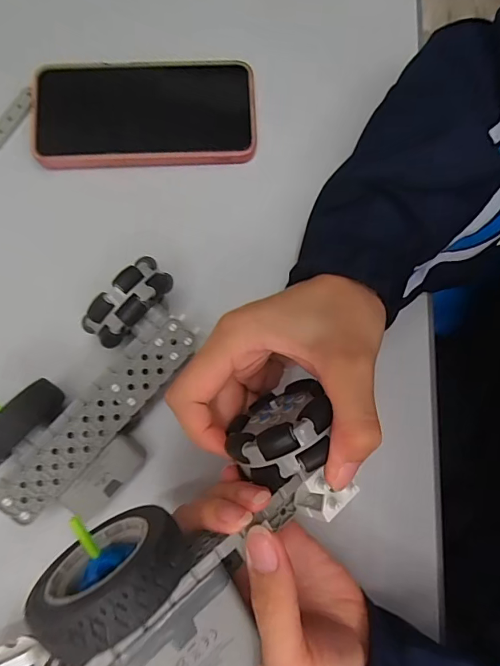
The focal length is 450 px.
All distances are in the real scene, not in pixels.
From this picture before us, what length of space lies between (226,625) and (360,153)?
0.902ft

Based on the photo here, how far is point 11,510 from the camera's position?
0.252 meters

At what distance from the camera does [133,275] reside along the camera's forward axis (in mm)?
268

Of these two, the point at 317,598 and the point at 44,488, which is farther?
the point at 44,488

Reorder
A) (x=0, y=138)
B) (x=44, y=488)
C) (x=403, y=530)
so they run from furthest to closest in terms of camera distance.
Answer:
(x=0, y=138)
(x=403, y=530)
(x=44, y=488)

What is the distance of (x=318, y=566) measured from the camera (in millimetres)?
228

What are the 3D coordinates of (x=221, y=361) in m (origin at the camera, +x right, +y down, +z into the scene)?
(-0.014, 0.014, 0.211)

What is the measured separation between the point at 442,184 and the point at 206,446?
0.192m

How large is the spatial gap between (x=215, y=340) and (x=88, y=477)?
0.425ft

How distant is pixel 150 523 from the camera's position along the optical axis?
0.178 metres

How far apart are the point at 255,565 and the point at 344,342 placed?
0.104 metres

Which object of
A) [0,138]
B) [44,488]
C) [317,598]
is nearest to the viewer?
[317,598]

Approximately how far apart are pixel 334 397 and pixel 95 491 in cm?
16.6

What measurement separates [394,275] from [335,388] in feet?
0.241

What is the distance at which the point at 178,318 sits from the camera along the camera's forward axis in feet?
0.942

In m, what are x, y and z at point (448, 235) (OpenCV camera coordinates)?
(0.101, -0.049, 0.233)

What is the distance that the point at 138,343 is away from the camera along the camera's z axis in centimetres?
27.9

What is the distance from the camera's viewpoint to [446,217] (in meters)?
0.242

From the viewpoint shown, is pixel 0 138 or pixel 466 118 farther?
pixel 0 138

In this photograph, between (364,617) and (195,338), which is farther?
(195,338)

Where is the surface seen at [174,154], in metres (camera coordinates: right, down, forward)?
(-0.055, -0.130, 0.341)

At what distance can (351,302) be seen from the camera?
0.224m

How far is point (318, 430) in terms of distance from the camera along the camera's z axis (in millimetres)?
194
